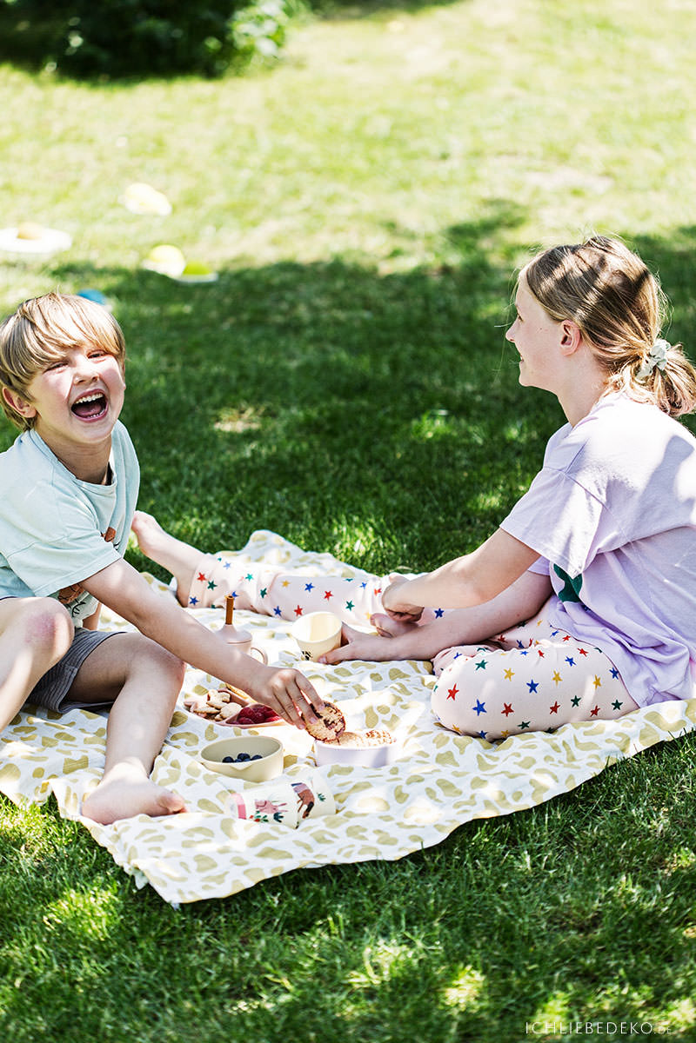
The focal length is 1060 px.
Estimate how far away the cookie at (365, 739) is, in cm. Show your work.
Edge pixels: (329, 743), (394, 739)
True span ~ 17.8 cm
Span in pixels = sqrt((394 - 329)**2 + (743 - 739)**2) = 65 px
Depth = focal length * true span / span in pixels = 1060 * 17.8 / 65 = 290.3 cm
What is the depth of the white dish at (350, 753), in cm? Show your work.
Edge pixels: (314, 753), (394, 755)
True span ~ 21.3 cm
Span in pixels = sqrt((394 - 314)**2 + (755 - 753)**2) = 80 px
Depth = focal length * true span / span in pixels = 1060 * 21.3 / 80 = 282.2 cm
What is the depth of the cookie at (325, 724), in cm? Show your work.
Edge pixels: (313, 738), (340, 710)
True span ~ 10.6 cm
Span in pixels = sqrt((340 - 313)**2 + (738 - 710)**2) = 39 px
Depth = focal length * true span / span in pixels = 1060 * 10.6 / 39 = 288.1 cm
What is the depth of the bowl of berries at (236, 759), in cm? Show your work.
Edge pixels: (200, 759), (283, 759)
True span ~ 22.3 cm
Span in pixels = 283 - 200 = 83 px
Depth = focal length * true span / span in pixels = 1060 * 22.3 / 83 = 284.8 cm
